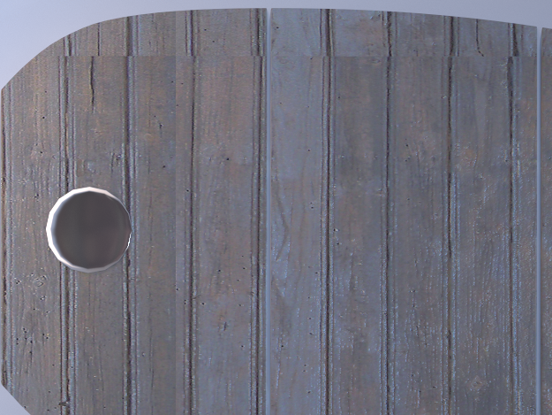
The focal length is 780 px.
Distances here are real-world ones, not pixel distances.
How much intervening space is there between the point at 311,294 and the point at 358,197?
15 centimetres

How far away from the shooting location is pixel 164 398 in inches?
44.0

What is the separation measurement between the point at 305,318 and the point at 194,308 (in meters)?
0.16

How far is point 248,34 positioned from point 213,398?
526mm

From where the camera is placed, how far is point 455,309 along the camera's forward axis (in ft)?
3.69

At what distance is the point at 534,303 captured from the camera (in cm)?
112

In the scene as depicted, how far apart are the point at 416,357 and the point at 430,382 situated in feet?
0.14

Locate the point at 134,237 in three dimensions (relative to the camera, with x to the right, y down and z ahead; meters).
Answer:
(-0.20, 0.04, 1.13)

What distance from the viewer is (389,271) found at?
3.70 feet

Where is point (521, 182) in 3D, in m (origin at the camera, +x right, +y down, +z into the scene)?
(0.35, -0.04, 1.13)

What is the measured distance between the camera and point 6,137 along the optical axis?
114 centimetres

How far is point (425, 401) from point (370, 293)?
0.57 ft

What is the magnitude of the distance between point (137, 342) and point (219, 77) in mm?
400

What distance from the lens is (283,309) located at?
3.69 feet

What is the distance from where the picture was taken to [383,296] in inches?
44.3

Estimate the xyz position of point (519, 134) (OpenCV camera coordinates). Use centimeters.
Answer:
(35, -11, 114)

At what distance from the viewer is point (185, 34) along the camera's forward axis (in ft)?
3.76

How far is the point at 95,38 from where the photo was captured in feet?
3.76
